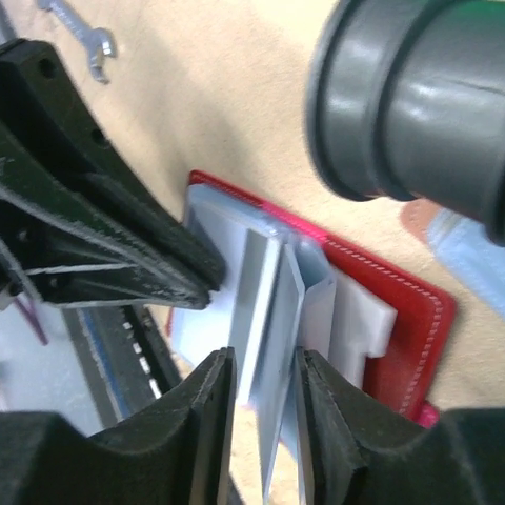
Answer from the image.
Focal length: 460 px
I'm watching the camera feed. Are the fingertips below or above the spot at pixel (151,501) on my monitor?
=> In the picture, the fingertips are above the spot at pixel (151,501).
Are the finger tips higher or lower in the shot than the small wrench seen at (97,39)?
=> The finger tips are lower in the shot.
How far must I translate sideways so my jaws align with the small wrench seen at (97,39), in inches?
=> To line the gripper up with the small wrench seen at (97,39), it needs to move 4.7 inches to the left.
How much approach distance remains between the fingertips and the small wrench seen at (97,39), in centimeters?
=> Projected onto the approach axis, the distance from the fingertips to the small wrench seen at (97,39) comes to 26.6 centimeters.
